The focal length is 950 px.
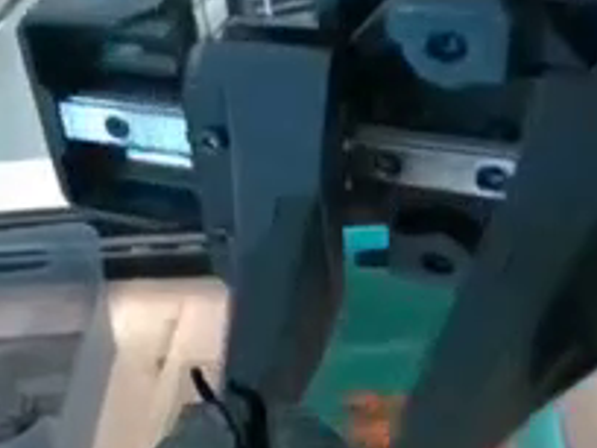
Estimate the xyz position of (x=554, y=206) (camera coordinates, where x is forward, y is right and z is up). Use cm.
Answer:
(15.2, 3.8, 0.2)

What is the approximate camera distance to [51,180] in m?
0.803

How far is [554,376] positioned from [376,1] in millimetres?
75

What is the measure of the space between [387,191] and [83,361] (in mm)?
378

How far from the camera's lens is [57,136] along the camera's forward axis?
0.209m

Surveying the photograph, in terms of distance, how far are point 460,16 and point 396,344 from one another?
1.369 feet

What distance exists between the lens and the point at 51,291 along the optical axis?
620 millimetres

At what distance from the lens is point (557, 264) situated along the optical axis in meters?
0.147

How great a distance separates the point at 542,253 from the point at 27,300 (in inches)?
20.94

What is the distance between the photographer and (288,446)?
91mm

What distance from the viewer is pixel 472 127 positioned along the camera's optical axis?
18.3 centimetres

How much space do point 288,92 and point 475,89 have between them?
0.116 feet

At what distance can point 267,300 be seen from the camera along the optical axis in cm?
14.7

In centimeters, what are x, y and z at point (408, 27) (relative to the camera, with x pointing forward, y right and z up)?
(17.1, 1.8, 3.4)

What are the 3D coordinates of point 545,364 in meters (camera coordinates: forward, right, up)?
(0.156, 0.038, -0.023)

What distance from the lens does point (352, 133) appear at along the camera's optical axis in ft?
0.614

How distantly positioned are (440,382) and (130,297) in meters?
0.542

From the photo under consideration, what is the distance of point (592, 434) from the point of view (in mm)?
505
